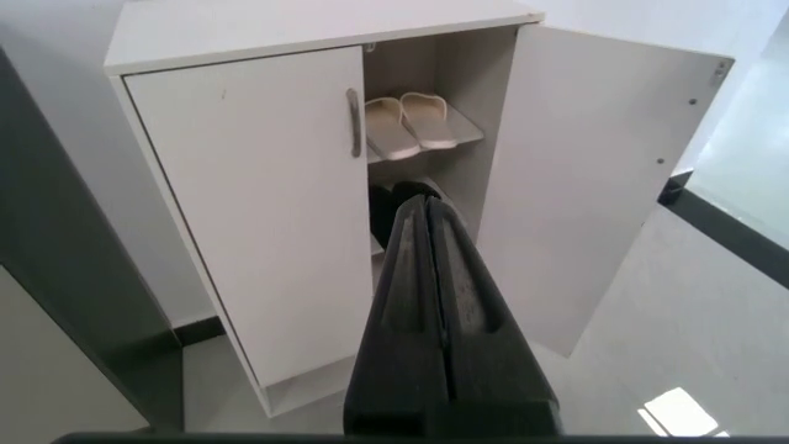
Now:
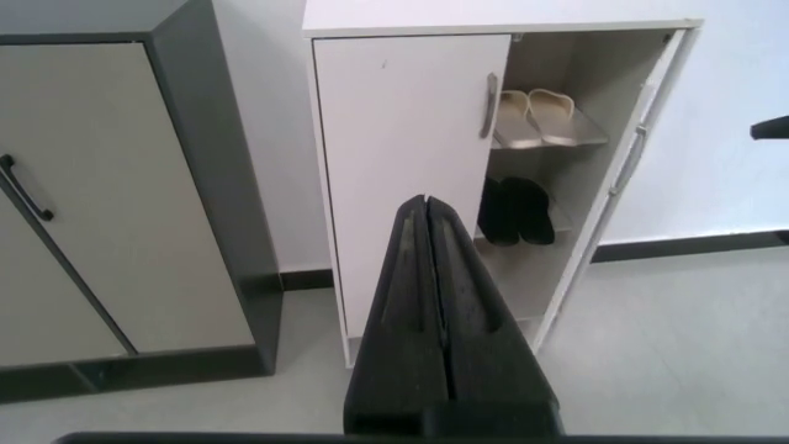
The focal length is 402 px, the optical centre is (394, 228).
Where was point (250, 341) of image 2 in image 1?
[143, 423]
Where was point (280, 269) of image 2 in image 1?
[172, 324]
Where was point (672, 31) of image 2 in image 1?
[519, 26]
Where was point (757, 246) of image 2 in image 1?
hidden
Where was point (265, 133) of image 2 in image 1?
[114, 180]
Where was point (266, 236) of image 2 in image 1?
[145, 293]
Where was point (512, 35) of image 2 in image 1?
[363, 45]
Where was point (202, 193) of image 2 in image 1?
[24, 276]
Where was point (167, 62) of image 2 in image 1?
out of view
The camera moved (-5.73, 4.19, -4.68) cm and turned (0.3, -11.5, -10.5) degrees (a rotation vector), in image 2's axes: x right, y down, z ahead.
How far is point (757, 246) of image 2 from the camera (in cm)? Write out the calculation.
In image 1: hidden, so can't triangulate
Depth ≈ 132.5 cm
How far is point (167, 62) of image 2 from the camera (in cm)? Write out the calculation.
In image 1: out of view, so can't triangulate
Depth ≈ 51.1 cm
